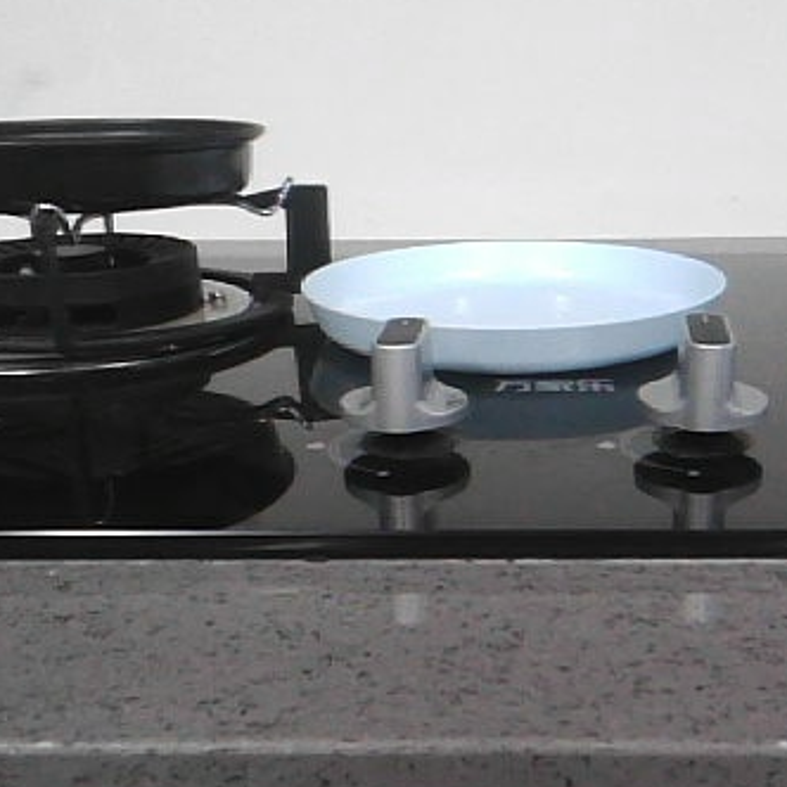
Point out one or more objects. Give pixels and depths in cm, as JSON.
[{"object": "black frying pan", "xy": [13, 164], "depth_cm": 44.2}, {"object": "black glass gas cooktop", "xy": [717, 446], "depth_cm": 36.2}]
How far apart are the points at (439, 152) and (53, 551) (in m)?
0.53
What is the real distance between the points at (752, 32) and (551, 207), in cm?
16.6
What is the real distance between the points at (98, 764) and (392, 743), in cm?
6.0
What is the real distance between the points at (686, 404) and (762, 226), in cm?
47.4
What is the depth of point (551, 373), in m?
0.44
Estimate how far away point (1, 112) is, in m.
0.77
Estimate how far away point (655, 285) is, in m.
0.56
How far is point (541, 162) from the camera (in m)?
0.77
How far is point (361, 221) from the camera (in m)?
0.79
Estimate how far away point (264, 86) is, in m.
0.76
